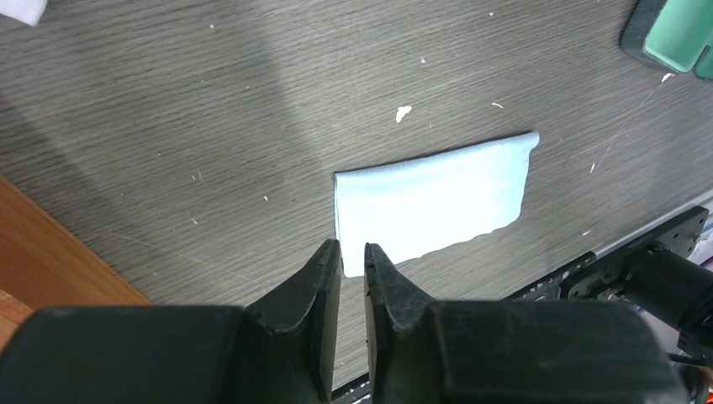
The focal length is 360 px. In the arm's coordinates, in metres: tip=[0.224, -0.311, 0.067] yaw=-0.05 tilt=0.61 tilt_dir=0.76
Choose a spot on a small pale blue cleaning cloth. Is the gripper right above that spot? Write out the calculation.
Small pale blue cleaning cloth: at (417, 205)
Spot straight below the gripper: (309, 199)
Gap right in the picture ≈ 0.068 m
Gap up in the picture ≈ -0.017 m
Picture right, in the arm's axes = (cos(yaw), sin(yaw)) = (cos(-0.05), sin(-0.05)) = (0.999, -0.050)
Picture up, in the arm's axes = (-sin(yaw), cos(yaw)) = (0.050, 0.999)
Move = gap right × picture right + gap up × picture up = 0.068 × (0.999, -0.050) + (-0.017) × (0.050, 0.999) = (0.067, -0.020) m
New position = tip + move = (0.224, -0.311) + (0.067, -0.020) = (0.291, -0.331) m
Distance to move = √(0.067² + (-0.020)²) = 0.070 m
Lined up (within 0.02 m)? 0.070 ≥ 0.02, so no
